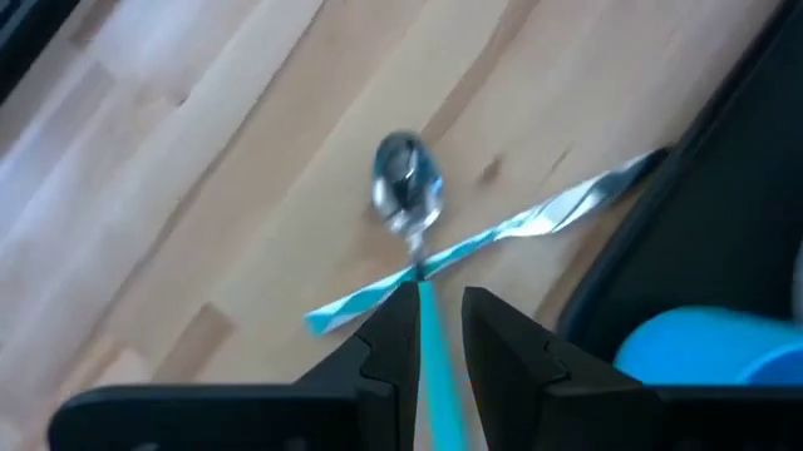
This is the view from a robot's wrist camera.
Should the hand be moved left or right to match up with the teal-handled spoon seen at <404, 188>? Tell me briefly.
I'm going with left.

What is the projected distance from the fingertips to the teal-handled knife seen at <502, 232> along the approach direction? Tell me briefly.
Roughly 123mm.

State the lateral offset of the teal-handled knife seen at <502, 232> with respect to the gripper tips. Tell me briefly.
From here, 46mm right.

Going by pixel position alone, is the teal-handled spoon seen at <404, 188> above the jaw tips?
Yes.

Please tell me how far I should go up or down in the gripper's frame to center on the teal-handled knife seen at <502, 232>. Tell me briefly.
Move 26mm down.

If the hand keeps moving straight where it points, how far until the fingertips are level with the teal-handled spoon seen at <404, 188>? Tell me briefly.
124mm in the pointing direction.

